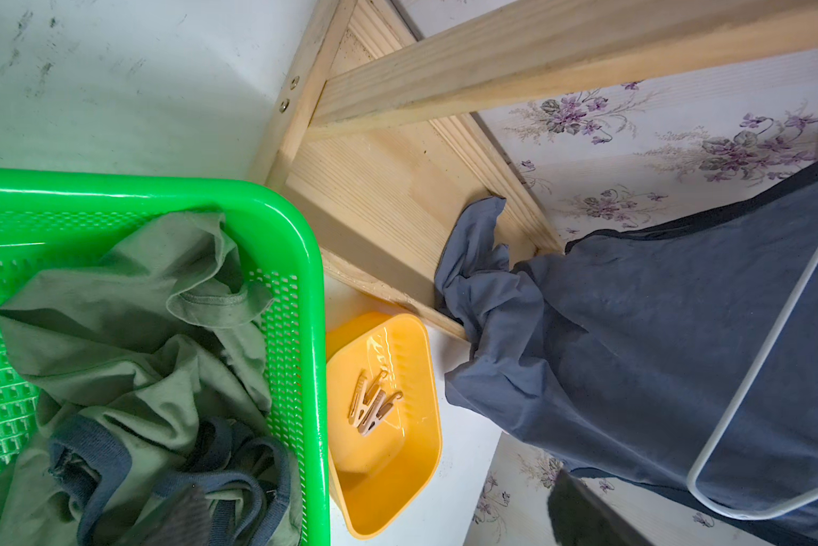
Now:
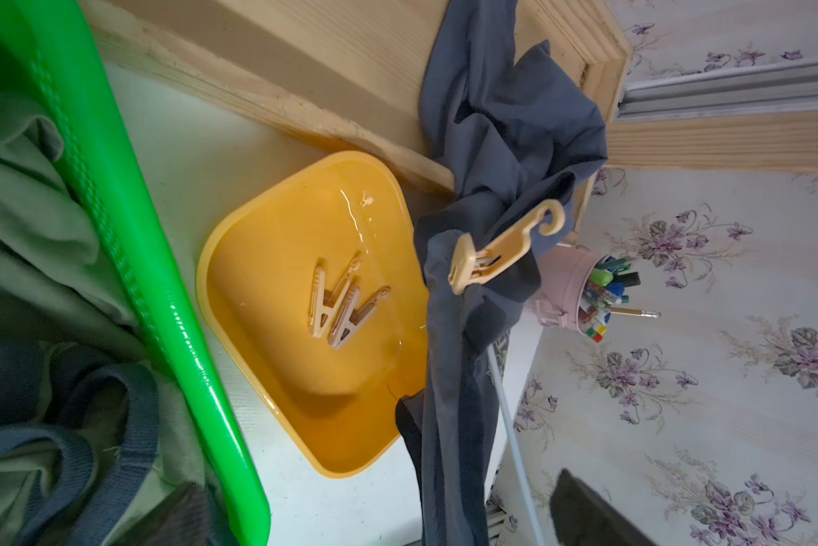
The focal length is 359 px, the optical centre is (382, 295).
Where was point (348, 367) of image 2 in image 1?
[367, 451]
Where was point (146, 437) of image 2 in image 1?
[286, 486]
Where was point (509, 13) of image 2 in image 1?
[493, 223]
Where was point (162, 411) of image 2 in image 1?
[289, 471]
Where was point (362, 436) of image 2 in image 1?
[374, 508]
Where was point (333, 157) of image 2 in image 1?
[395, 317]
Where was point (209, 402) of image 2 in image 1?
[319, 467]
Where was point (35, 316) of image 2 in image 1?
[220, 401]
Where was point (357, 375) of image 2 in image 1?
[370, 458]
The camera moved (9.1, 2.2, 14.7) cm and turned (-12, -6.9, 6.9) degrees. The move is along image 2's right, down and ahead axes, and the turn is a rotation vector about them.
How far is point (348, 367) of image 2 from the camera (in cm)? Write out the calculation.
Same point in image 1: (367, 451)
Lens distortion: small, but non-square pixels can throw off triangulation
Depth ~ 36.8 cm
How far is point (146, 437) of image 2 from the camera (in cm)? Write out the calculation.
Same point in image 1: (286, 486)
Lens distortion: small, but non-square pixels can throw off triangulation
Depth ~ 18.0 cm
